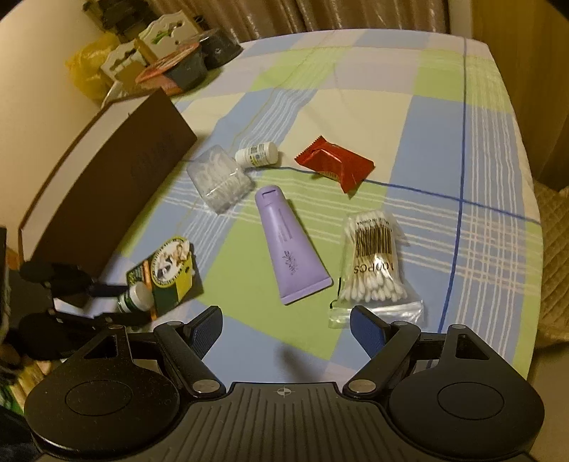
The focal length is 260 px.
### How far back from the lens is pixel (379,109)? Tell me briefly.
In this image, the depth of pixel (379,109) is roughly 27.2 cm.

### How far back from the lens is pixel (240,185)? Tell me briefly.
In this image, the depth of pixel (240,185) is roughly 28.6 cm.

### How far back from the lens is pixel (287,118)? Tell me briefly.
In this image, the depth of pixel (287,118) is roughly 32.4 cm.

